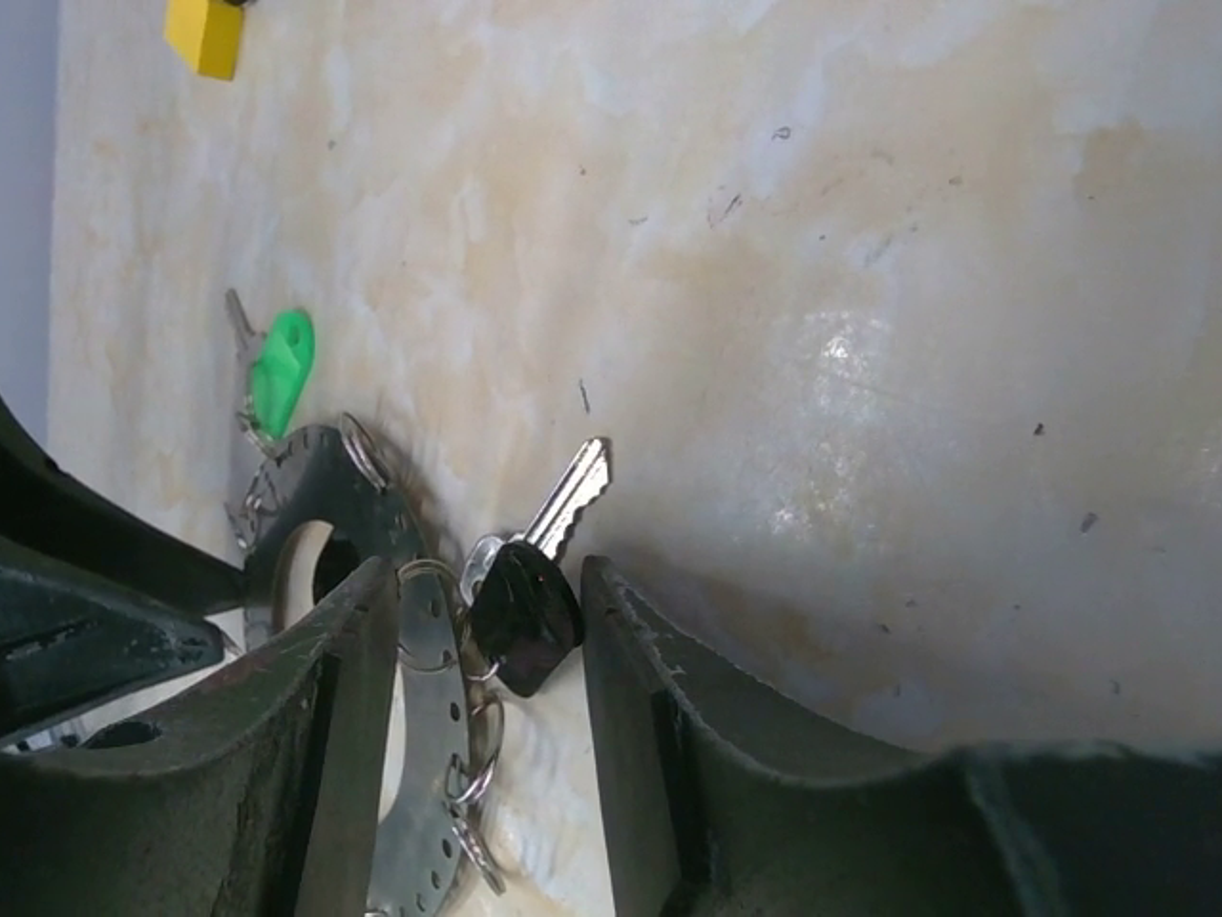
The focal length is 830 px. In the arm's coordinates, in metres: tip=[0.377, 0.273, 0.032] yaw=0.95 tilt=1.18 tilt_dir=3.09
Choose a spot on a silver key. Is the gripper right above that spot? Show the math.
Silver key: at (583, 482)
Where the gripper would land: (532, 574)
Gap right in the image ≈ 0.006 m
Gap up in the image ≈ 0.017 m
Image right, in the arm's axes = (cos(yaw), sin(yaw)) = (cos(0.95), sin(0.95)) = (0.582, 0.813)
Image up, in the arm's axes = (-sin(yaw), cos(yaw)) = (-0.813, 0.582)
Move = gap right × image right + gap up × image up = 0.006 × (0.582, 0.813) + 0.017 × (-0.813, 0.582) = (-0.010, 0.015) m
Goal = tip + move = (0.377, 0.273) + (-0.010, 0.015) = (0.367, 0.288) m
Distance to move = √((-0.010)² + 0.015²) = 0.018 m
Lined up (within 0.02 m)? 0.018 < 0.02, so yes
